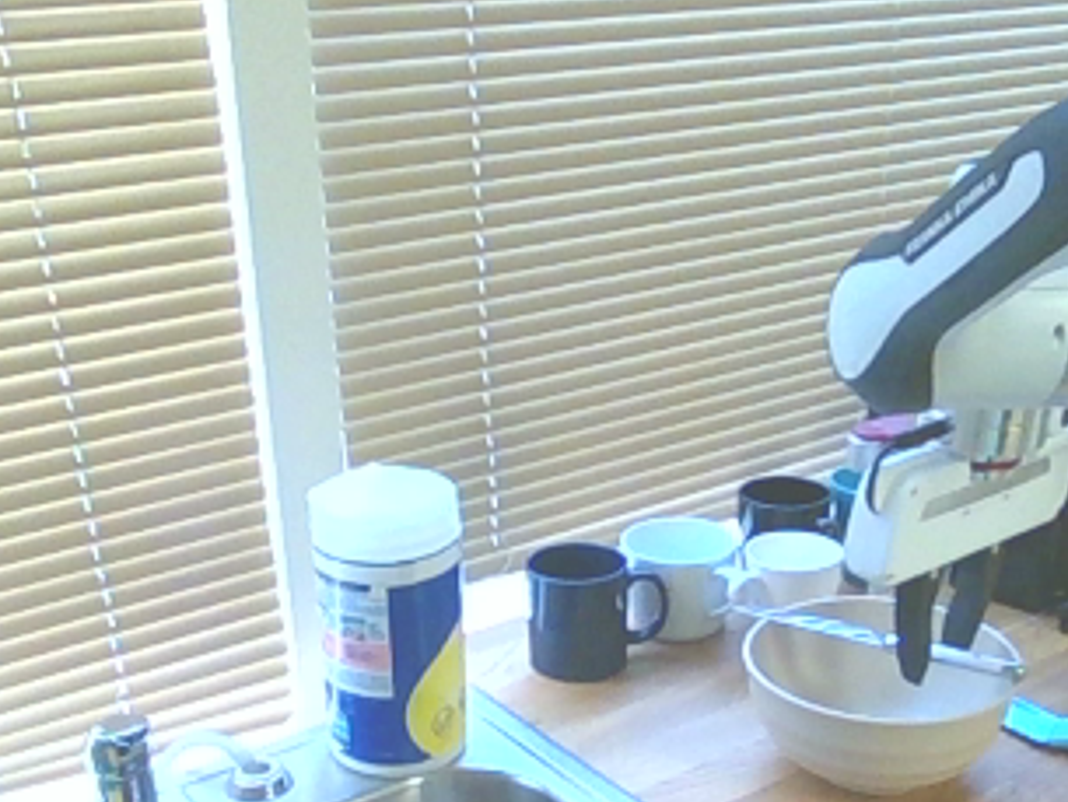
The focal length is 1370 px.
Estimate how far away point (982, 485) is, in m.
0.886
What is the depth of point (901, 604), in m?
0.914
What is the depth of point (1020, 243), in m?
0.608
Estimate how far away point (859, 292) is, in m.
0.735
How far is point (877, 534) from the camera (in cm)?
84.6
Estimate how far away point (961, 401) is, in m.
0.745
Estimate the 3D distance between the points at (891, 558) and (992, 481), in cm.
10.4
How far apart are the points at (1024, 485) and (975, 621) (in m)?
0.102
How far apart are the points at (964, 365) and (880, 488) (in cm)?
13.0
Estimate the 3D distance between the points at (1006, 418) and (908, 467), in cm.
6.5
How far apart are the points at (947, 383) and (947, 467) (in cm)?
13.2
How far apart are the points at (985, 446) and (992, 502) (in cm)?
6.5
